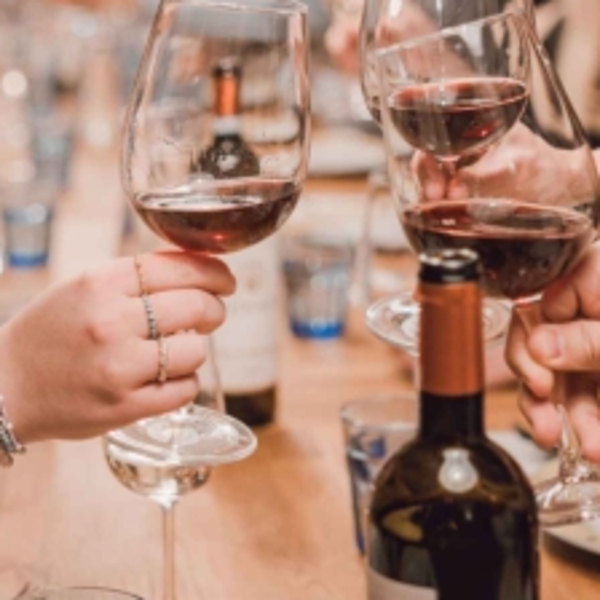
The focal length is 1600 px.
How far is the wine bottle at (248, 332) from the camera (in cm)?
156.0
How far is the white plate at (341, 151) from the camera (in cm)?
299.8
